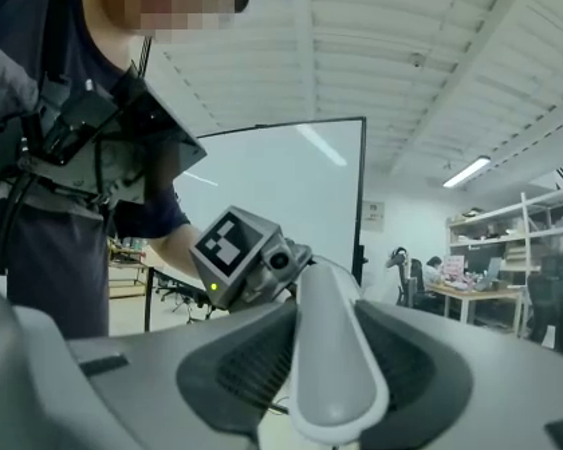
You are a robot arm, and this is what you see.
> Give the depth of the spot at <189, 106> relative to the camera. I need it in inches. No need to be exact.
Approximately 106 inches
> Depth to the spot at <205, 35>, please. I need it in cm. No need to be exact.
Approximately 151 centimeters
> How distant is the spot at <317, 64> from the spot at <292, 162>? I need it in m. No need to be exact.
Approximately 1.58 meters
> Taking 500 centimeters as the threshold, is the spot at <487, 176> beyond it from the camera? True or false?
False
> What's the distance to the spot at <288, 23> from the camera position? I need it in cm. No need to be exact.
Approximately 127 centimeters
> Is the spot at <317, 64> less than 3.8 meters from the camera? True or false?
True
